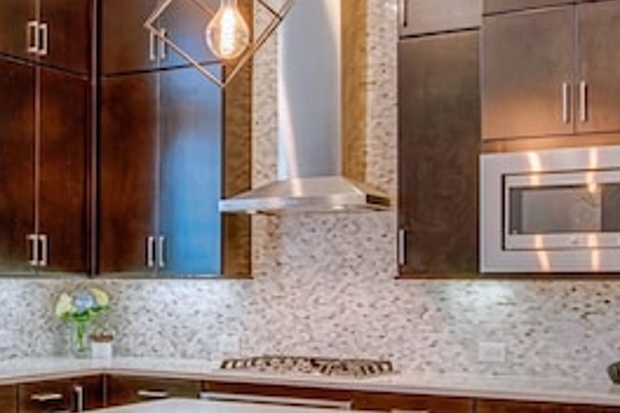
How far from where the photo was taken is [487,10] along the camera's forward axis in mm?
4604

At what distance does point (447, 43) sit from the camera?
4840mm

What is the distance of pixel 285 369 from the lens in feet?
16.0

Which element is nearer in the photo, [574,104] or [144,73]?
[574,104]

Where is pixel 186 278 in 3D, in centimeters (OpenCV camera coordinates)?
(-63, 37, 541)

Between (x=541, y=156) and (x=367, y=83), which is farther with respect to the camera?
(x=367, y=83)

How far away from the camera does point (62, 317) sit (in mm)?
5657

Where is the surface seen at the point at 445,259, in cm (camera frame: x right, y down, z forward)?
(58, 23, 473)

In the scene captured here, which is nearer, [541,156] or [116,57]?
[541,156]

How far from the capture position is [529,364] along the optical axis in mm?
4896

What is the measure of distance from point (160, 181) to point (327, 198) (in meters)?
1.06

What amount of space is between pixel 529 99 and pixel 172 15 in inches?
75.8

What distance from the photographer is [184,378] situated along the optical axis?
4815mm

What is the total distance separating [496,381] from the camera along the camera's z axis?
4585mm

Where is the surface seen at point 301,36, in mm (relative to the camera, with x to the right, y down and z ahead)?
(-48, -799, 5120)

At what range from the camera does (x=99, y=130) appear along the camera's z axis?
5.57 m

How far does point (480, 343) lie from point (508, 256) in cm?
67

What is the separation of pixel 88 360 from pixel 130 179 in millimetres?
990

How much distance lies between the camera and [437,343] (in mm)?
5097

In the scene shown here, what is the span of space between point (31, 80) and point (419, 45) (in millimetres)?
1856

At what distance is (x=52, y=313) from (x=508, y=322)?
245 centimetres
